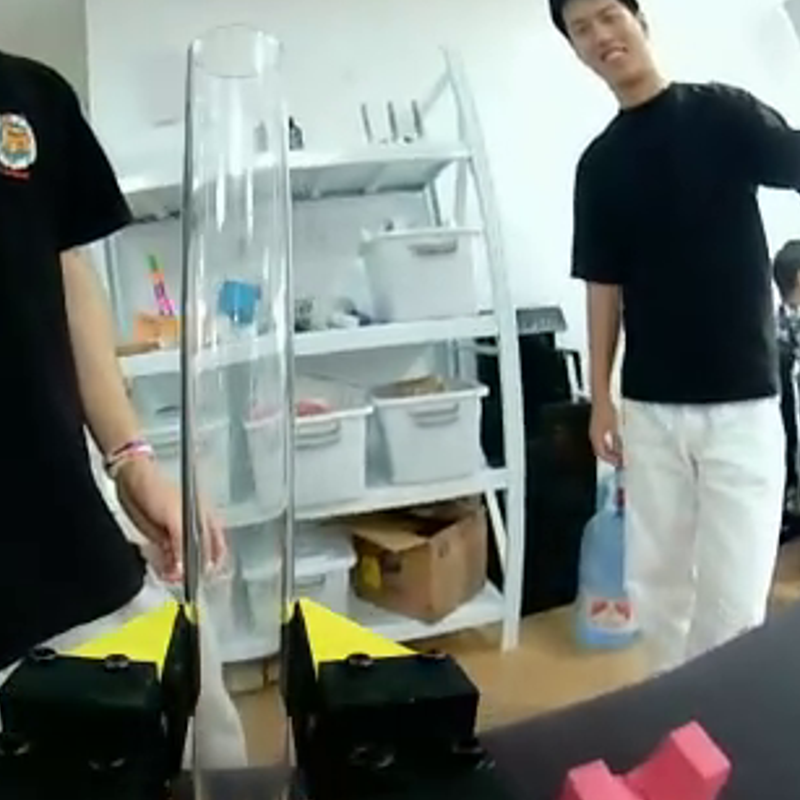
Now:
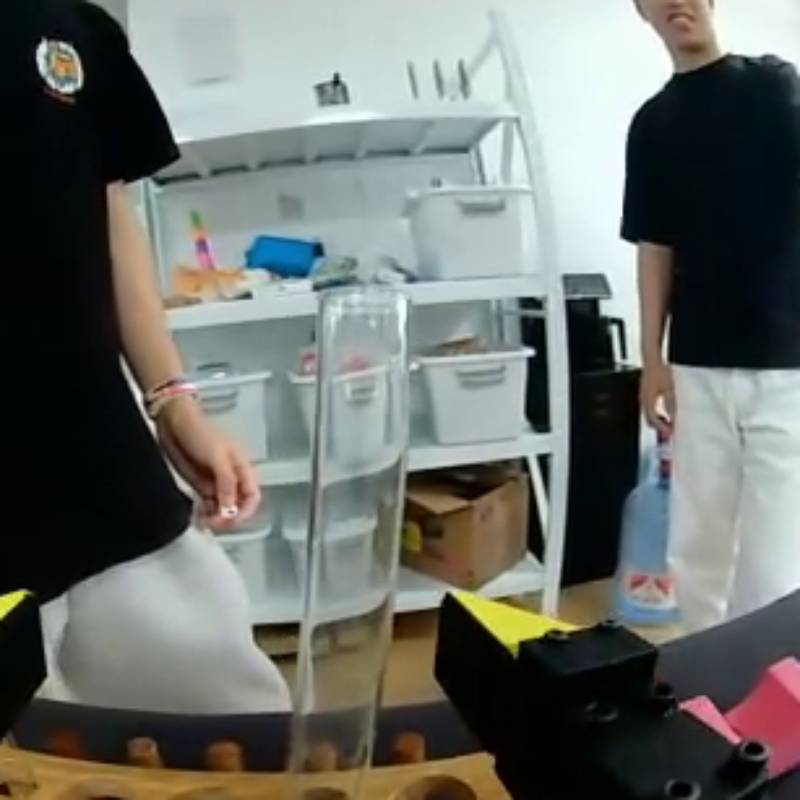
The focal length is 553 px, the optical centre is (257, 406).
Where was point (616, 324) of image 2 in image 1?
[572, 356]
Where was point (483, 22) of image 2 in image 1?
[437, 60]
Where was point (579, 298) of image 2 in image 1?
[534, 332]
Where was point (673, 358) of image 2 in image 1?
[625, 393]
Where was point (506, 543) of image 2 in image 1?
[465, 576]
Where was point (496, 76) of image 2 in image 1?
[449, 115]
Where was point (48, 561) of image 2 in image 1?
[13, 625]
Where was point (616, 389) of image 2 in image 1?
[572, 421]
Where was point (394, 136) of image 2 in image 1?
[348, 178]
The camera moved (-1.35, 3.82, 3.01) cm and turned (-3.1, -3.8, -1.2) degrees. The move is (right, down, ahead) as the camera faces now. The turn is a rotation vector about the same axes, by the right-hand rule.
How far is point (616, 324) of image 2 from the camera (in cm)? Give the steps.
In image 1: (572, 356)
Lens distortion: too large to triangulate
Depth by eye: about 153.1 cm
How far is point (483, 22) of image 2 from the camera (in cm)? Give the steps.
In image 1: (437, 60)
Lens distortion: too large to triangulate
Depth by eye: about 151.9 cm
